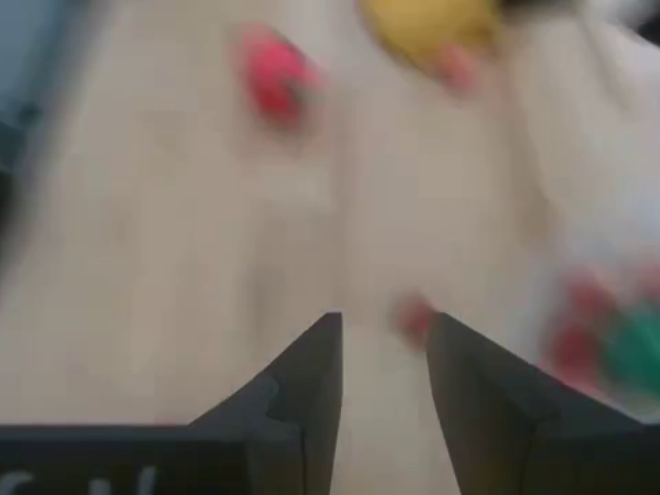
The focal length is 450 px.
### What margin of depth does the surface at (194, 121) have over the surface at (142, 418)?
Approx. 9.1cm

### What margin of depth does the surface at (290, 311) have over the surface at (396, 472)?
Approx. 3.9cm

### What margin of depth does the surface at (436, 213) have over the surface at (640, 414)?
Approx. 6.2cm

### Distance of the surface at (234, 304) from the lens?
Approx. 25.8cm

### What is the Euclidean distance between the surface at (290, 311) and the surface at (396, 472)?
Approx. 10.0cm

